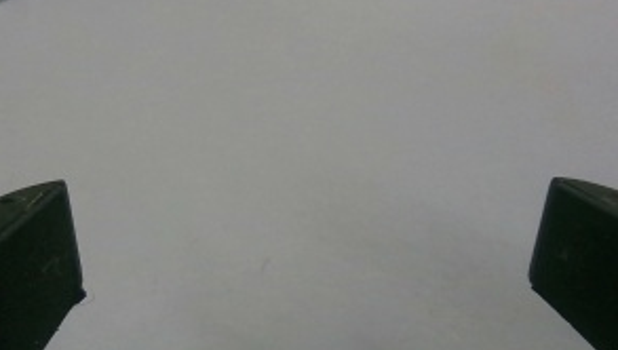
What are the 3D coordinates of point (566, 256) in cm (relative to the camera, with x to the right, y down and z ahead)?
(4.5, 1.5, 8.4)

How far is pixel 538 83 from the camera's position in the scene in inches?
9.08

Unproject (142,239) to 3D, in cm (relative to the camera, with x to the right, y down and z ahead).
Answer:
(-6.4, 2.5, 16.9)

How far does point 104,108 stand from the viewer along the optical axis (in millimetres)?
237

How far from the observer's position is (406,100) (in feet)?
0.74

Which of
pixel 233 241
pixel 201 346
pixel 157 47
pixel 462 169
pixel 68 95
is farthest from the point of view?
pixel 157 47

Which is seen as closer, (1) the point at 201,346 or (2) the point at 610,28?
(1) the point at 201,346

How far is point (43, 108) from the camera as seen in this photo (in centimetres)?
24.1

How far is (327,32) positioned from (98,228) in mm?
181

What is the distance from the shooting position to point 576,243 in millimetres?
83

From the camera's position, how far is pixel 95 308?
0.15 meters

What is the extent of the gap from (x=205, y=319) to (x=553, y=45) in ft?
0.75

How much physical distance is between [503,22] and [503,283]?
0.613 ft

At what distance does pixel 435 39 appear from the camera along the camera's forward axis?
0.888ft

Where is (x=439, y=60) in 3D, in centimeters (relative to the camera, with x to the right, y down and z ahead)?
(6.8, -6.0, 25.4)

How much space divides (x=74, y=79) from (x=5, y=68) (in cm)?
5.7

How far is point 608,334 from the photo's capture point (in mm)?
77

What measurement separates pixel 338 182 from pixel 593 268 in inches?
4.50

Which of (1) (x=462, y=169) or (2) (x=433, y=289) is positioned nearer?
(2) (x=433, y=289)

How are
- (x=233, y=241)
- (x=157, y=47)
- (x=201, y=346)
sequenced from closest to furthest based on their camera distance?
(x=201, y=346) < (x=233, y=241) < (x=157, y=47)

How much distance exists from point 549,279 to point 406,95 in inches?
6.04

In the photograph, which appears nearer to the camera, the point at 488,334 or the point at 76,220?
the point at 488,334

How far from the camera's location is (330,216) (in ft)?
0.57
